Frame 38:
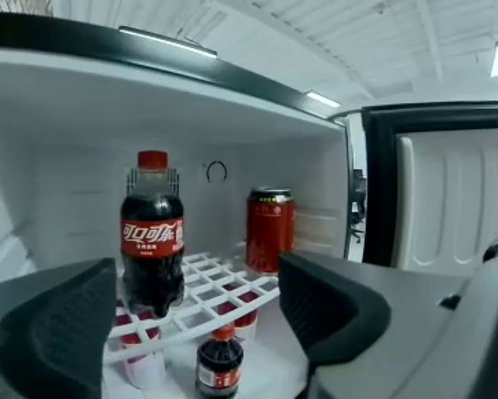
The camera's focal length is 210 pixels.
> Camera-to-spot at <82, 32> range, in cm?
5.7 cm
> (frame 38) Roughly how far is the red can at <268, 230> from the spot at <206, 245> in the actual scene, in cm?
14.4 cm
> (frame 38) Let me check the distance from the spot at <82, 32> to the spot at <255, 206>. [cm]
25.3 cm
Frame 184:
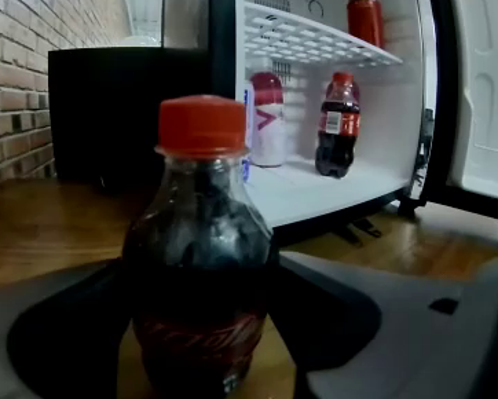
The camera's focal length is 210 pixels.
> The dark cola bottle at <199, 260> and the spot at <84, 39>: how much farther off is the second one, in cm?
53.1 cm
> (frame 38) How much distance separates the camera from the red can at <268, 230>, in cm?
27.6 cm
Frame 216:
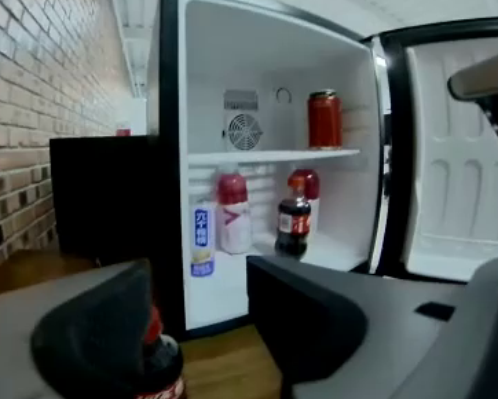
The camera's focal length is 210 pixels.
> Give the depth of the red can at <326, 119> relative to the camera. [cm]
37.7 cm
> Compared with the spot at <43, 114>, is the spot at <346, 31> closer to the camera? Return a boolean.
true
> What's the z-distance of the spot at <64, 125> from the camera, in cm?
61.4 cm
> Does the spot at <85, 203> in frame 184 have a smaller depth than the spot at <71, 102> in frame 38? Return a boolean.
false
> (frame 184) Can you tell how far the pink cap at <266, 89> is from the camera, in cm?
30.6 cm
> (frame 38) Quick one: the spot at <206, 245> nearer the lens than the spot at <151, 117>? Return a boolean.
false
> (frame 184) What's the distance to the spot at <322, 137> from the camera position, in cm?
31.6 cm
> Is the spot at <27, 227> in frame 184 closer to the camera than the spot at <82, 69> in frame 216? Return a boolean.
true
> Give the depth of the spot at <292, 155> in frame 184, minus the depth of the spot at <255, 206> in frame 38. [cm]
17.1 cm
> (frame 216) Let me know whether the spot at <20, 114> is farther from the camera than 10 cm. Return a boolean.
true
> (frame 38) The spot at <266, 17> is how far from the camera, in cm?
168.0 cm
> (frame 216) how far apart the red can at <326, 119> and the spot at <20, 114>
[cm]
77.3 cm
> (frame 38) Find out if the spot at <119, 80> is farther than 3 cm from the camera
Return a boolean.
true
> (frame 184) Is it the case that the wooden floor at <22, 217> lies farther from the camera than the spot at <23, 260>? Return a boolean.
true
